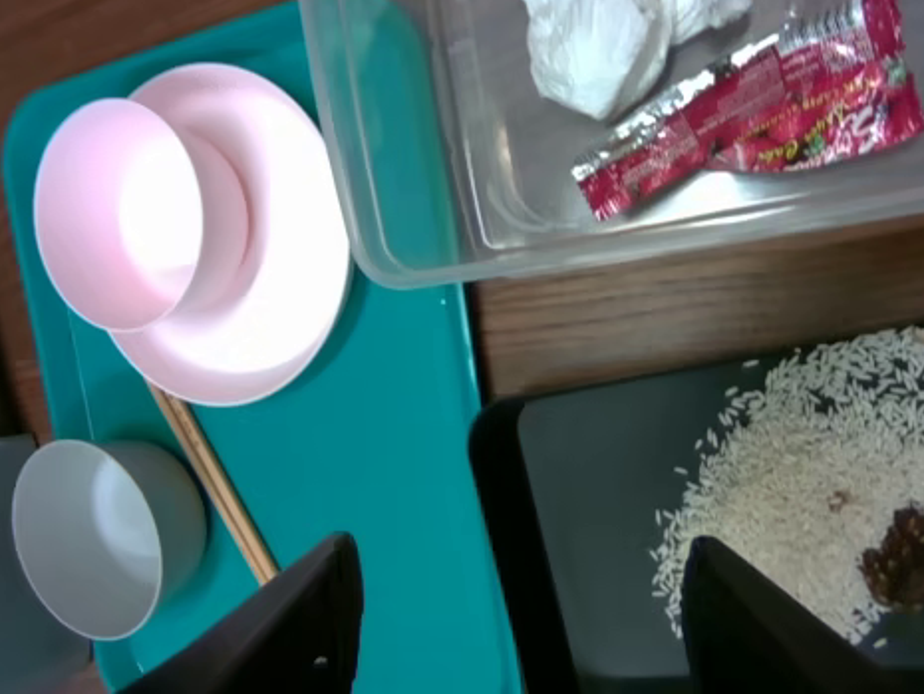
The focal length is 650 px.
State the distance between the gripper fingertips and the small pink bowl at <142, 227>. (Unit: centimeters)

Distance from the claw tips to the small pink bowl at <142, 227> is estimated at 38.0 cm.

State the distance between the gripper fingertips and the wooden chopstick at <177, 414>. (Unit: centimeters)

Distance from the claw tips to the wooden chopstick at <177, 414> is estimated at 36.7 cm.

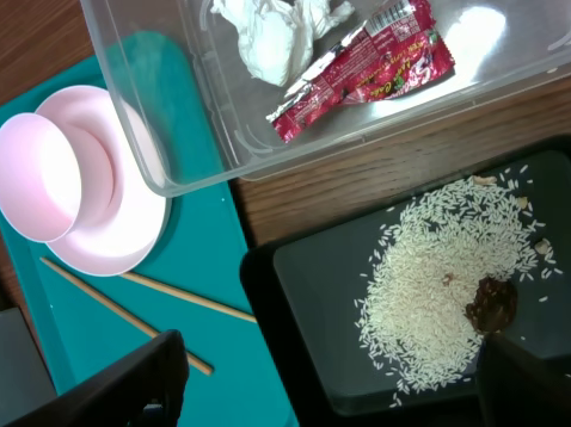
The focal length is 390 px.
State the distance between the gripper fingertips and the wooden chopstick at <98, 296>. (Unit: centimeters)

Distance from the claw tips to the wooden chopstick at <98, 296> is estimated at 41.3 cm.

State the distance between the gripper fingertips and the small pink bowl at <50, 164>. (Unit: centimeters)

Distance from the claw tips to the small pink bowl at <50, 164> is estimated at 43.2 cm.

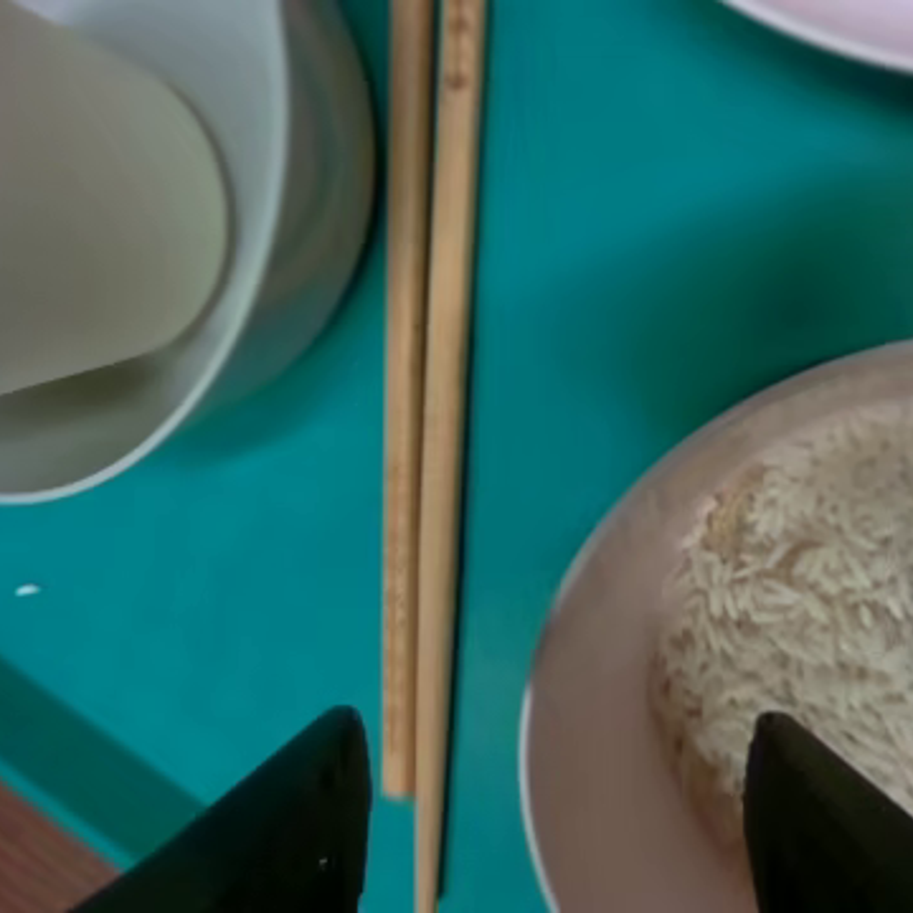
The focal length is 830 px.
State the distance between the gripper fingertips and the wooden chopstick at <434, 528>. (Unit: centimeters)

Distance from the claw tips to the wooden chopstick at <434, 528> is estimated at 7.0 cm.

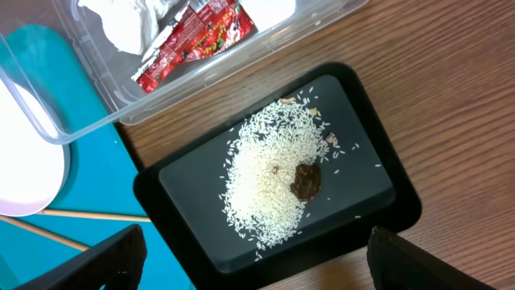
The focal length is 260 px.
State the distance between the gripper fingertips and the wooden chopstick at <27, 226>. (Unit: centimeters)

Distance from the claw tips to the wooden chopstick at <27, 226> is estimated at 44.2 cm.

